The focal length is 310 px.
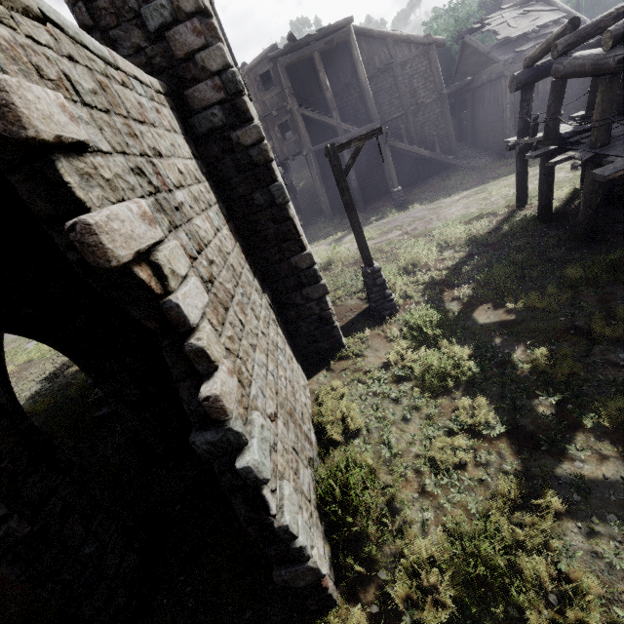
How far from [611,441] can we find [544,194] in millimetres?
9707

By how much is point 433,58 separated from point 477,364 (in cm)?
2248

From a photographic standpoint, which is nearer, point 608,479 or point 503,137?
point 608,479

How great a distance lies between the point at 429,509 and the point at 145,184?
6013mm

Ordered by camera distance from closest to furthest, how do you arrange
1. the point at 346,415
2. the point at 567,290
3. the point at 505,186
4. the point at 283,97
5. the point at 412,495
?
1. the point at 412,495
2. the point at 346,415
3. the point at 567,290
4. the point at 505,186
5. the point at 283,97

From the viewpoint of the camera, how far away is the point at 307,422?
20.9ft

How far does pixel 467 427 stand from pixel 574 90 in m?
24.7

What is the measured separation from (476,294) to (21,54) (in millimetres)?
10255

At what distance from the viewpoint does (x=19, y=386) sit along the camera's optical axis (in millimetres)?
13305

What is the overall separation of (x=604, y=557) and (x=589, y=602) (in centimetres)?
61

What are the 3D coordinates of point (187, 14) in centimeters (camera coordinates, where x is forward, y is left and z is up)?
(541, 216, 517)

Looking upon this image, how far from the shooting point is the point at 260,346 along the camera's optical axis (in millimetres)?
5211

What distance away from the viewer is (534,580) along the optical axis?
3807 millimetres

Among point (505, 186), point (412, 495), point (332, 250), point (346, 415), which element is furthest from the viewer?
point (505, 186)

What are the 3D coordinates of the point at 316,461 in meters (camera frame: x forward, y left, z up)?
(5.85, -0.08, -2.81)

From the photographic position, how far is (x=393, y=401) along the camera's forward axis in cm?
707

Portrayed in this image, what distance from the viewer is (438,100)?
21.5 metres

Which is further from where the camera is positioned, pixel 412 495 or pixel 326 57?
pixel 326 57

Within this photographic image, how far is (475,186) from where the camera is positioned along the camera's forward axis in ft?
59.9

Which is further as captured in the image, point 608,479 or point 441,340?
point 441,340

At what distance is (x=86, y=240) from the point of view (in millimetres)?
2148

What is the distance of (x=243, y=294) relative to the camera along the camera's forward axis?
17.7ft

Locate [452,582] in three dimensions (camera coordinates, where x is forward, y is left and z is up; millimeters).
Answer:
(4098, -1850, -3553)
